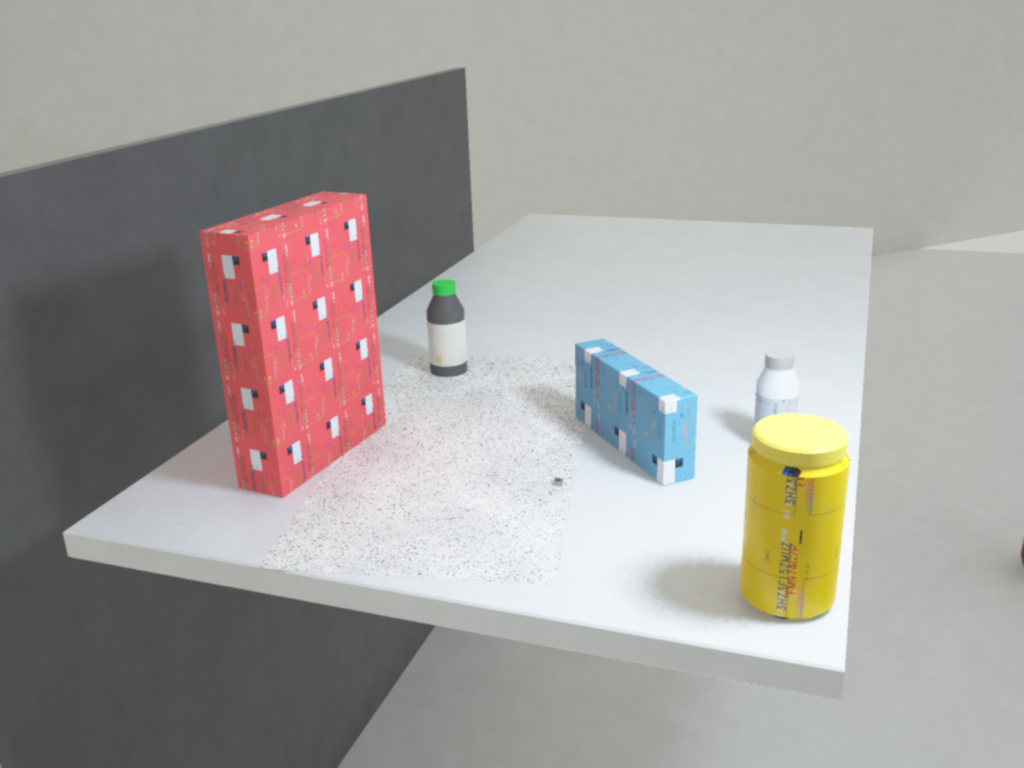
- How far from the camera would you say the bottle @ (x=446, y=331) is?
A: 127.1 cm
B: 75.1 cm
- A
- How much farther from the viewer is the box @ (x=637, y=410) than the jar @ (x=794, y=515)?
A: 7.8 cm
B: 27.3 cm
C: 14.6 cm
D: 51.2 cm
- B
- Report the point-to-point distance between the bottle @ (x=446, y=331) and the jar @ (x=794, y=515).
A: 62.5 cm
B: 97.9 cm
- A
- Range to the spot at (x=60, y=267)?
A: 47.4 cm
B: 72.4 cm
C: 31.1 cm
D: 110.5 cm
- D
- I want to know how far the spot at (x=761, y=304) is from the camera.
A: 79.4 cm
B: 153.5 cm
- B
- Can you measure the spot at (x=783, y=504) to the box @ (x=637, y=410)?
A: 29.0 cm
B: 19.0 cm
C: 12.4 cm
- A
